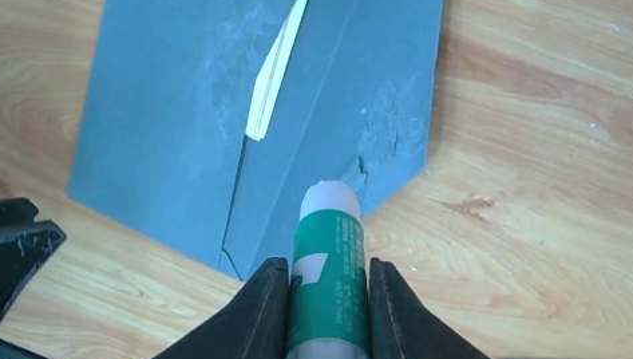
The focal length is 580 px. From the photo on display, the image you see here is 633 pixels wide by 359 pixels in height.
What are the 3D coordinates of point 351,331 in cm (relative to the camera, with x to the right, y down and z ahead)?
(0.7, 3.2, 11.8)

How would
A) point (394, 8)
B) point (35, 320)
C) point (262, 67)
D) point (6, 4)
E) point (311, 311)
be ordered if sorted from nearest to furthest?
point (311, 311), point (394, 8), point (262, 67), point (6, 4), point (35, 320)

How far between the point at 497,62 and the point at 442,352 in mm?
186

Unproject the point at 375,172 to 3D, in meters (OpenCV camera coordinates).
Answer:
(0.027, -0.003, 0.262)

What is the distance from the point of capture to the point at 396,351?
86mm

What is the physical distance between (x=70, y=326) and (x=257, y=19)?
0.761ft

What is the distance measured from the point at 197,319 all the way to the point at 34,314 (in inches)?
4.51

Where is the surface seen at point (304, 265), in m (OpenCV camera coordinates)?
(-0.003, 0.021, 0.138)

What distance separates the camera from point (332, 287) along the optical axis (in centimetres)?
12.9

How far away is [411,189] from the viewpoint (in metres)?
0.274

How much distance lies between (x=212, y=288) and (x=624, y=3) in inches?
9.57

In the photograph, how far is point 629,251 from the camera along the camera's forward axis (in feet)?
0.850

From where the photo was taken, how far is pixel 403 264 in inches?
11.40

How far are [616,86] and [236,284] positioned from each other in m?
0.211

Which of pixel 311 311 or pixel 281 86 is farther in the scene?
pixel 281 86

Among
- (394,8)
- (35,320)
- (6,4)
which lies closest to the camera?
(394,8)

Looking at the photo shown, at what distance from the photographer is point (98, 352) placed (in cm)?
36.3

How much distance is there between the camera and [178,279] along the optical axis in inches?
12.87

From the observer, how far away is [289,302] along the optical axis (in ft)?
0.430

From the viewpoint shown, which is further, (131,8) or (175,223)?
(175,223)

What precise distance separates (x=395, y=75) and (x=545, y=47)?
0.205 feet

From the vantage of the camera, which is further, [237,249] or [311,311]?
[237,249]

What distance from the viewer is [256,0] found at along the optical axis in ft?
0.844
